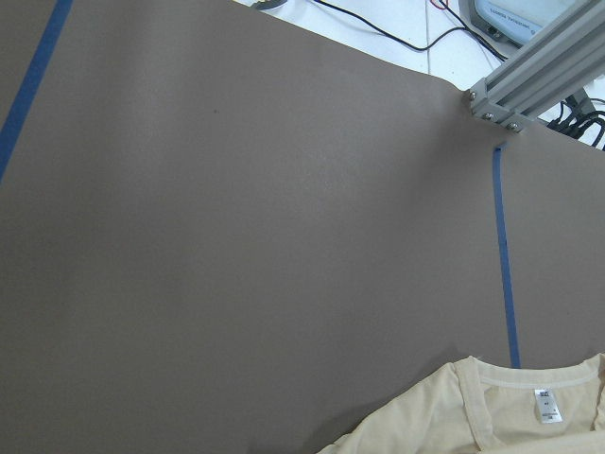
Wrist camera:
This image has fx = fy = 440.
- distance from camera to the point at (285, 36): 15 in.
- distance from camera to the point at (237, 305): 11 in.
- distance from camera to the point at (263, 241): 12 in.
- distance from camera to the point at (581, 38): 14 in.
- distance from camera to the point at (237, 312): 11 in.
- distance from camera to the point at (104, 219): 11 in.
